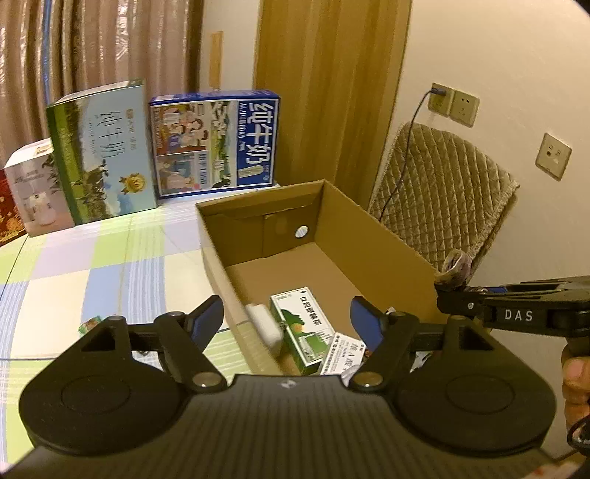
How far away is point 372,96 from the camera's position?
783 mm

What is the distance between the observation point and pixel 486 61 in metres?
0.486

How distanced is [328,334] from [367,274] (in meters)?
0.123

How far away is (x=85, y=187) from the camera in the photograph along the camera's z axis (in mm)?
450

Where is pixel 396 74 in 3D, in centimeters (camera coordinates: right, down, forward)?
(36.6, -53.5, 76.4)

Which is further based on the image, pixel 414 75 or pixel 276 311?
pixel 414 75

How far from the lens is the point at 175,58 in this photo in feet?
3.603

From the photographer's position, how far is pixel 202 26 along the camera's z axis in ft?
3.273

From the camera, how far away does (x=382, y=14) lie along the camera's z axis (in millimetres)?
603

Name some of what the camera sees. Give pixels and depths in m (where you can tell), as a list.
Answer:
- blue milk carton box (216,142): 0.567 m
- table (111,265): 0.416 m
- green-and-white medicine carton (301,324): 0.339 m
- open cardboard box (384,236): 0.357 m
- white charger plug (264,326)
- small candy wrapper (89,325)

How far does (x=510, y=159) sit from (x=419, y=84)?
1.249ft

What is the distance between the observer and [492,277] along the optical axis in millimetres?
641

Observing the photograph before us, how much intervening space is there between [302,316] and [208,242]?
0.506ft

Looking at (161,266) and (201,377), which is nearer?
(201,377)

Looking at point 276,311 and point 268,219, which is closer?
point 276,311

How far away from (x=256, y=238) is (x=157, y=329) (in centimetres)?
35.5

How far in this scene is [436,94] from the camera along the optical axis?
677 mm

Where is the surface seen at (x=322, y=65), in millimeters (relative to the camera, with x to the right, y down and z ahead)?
(94, -458, 649)
